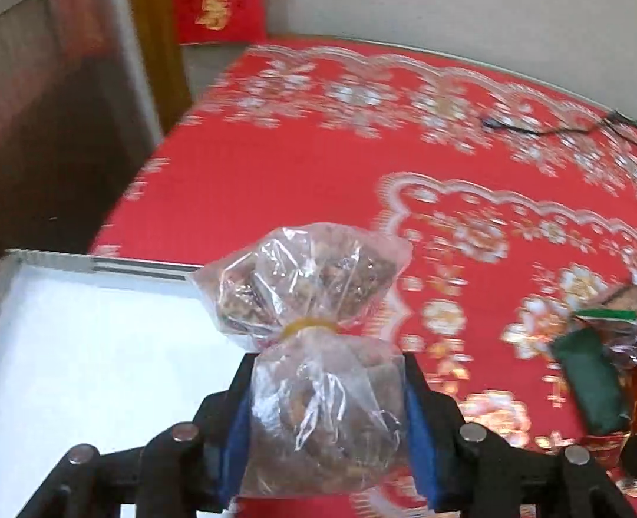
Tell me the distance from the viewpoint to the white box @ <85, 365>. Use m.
roughly 0.200 metres

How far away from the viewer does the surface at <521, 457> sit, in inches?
roughly 2.6 inches

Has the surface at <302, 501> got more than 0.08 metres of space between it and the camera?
yes

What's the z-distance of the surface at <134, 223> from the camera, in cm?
roughly 27.6 centimetres

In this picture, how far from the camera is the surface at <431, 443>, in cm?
roughly 7.4 centimetres

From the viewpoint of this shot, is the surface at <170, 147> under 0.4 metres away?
yes

